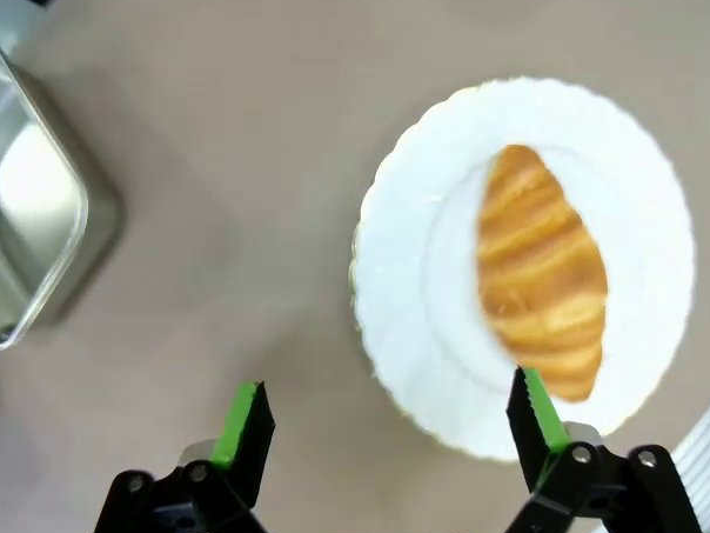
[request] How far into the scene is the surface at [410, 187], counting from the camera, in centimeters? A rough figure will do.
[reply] about 22 cm
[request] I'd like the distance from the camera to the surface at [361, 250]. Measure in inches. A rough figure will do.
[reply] about 9 in
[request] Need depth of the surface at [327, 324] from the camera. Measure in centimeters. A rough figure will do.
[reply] about 24 cm
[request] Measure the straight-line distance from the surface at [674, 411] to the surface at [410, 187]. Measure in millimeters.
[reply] about 263 mm
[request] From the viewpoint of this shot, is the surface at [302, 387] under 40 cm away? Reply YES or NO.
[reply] YES
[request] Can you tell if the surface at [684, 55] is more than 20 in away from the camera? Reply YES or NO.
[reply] NO
